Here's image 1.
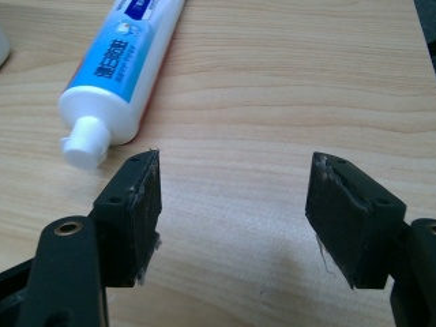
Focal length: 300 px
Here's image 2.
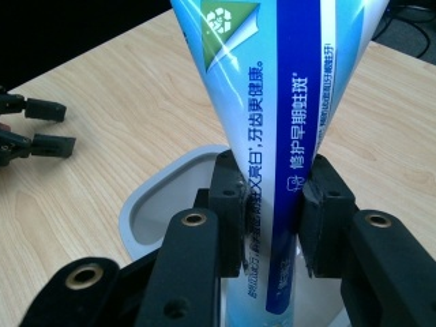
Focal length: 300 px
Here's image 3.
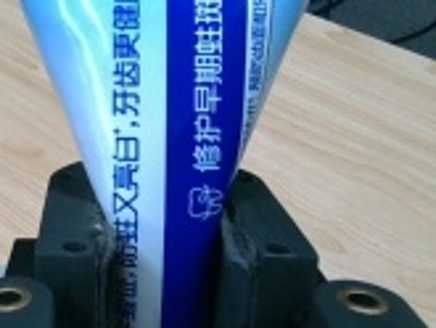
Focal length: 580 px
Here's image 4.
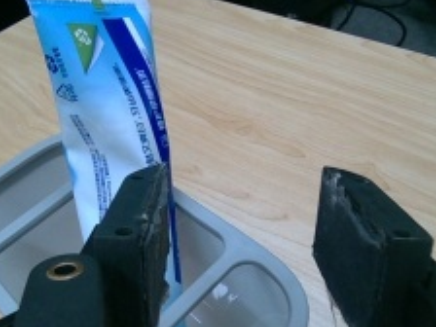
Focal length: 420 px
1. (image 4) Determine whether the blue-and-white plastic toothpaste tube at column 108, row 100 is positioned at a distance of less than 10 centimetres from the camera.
No.
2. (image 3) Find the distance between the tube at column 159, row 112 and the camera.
8.2 centimetres.
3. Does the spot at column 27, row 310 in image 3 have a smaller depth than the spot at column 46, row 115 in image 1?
Yes.
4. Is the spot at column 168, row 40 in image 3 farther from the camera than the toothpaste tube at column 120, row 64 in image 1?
No.
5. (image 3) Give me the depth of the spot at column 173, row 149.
8.3 centimetres.
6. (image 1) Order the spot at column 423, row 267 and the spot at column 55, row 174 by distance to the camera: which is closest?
The spot at column 423, row 267.
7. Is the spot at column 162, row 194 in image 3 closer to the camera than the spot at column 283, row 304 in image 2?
Yes.
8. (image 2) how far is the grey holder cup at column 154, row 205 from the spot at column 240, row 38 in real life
11.9 centimetres.
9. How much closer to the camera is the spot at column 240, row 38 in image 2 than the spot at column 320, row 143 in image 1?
8.0 centimetres.
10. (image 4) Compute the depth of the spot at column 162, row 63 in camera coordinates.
45.2 centimetres.
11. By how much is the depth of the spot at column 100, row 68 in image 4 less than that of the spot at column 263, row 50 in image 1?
5.5 centimetres.
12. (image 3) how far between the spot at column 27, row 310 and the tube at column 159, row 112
3.3 centimetres.
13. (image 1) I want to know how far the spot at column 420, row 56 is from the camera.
18.8 centimetres.
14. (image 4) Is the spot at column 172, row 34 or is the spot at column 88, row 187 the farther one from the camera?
The spot at column 172, row 34.
